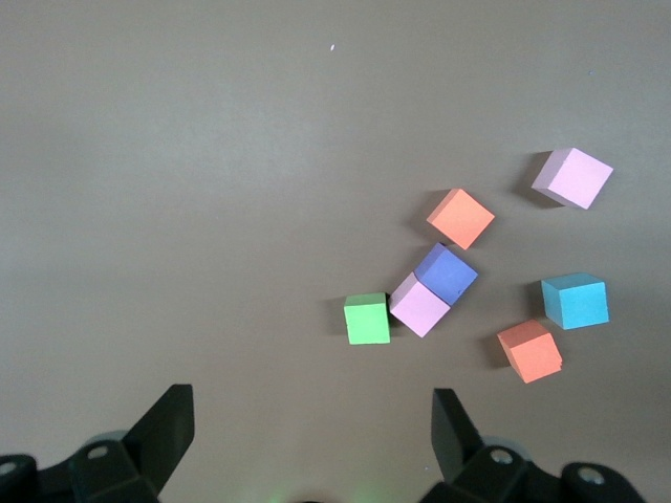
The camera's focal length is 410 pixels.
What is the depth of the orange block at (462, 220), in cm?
54.1
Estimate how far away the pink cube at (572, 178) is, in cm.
53.3
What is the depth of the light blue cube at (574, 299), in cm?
58.0
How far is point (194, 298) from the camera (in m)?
0.669
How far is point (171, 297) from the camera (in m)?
0.672
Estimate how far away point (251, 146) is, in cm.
61.5
